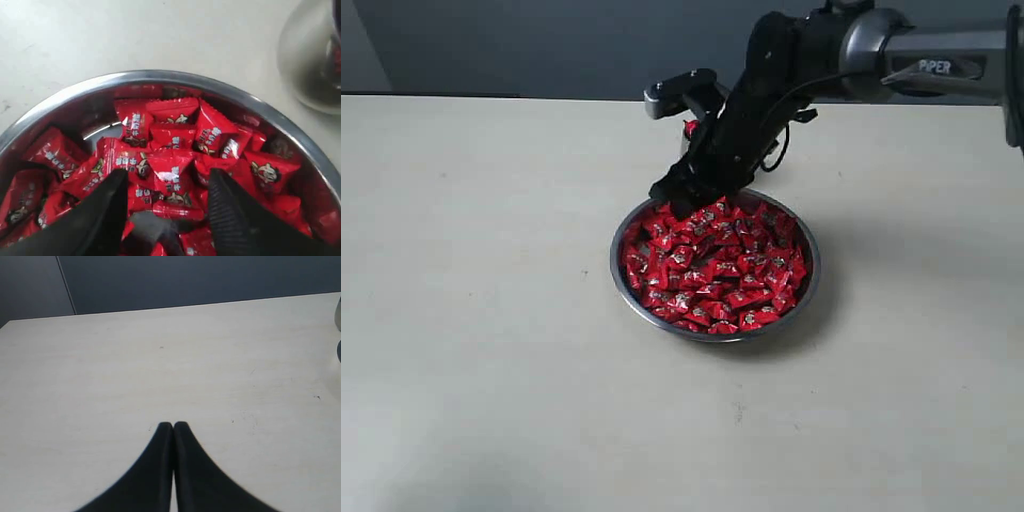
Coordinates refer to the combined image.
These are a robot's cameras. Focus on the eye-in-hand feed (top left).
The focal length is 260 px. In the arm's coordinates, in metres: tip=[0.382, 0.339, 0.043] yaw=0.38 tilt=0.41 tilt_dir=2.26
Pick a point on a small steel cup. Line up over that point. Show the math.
Small steel cup: pixel (312, 70)
Where the gripper would land: (174, 174)
Offset right in the picture: about 0.068 m
Offset up in the picture: about 0.056 m
Picture right, in the arm's axes = (cos(yaw), sin(yaw)) = (cos(0.38), sin(0.38)) = (0.929, 0.371)
Picture up, in the arm's axes = (-sin(yaw), cos(yaw)) = (-0.371, 0.929)
Move = offset right * picture right + offset up * picture up = 0.068 * (0.929, 0.371) + 0.056 * (-0.371, 0.929) = (0.042, 0.077) m
New position = tip + move = (0.382, 0.339) + (0.042, 0.077) = (0.424, 0.416) m
Length of the move = sqrt(0.042^2 + 0.077^2) = 0.088 m
Lined up to begin with (within 0.02 m)? 0.088 >= 0.02, so no
